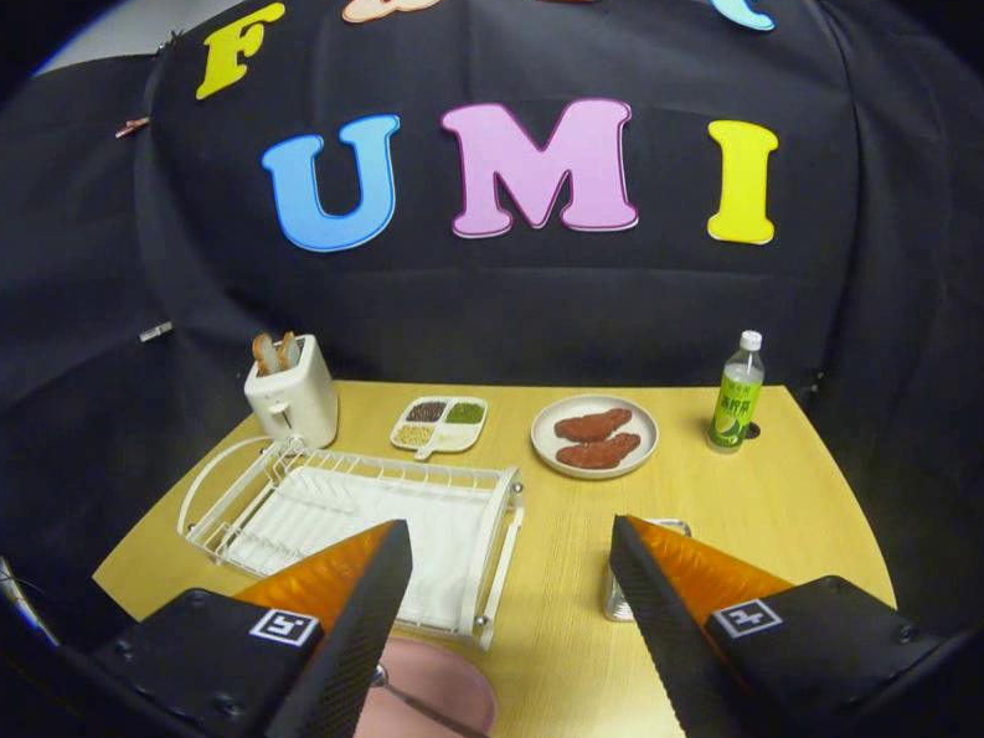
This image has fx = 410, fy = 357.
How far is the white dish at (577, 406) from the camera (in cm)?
66.4
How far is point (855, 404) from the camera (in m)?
0.726
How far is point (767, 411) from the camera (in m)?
0.651
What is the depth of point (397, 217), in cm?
72.8
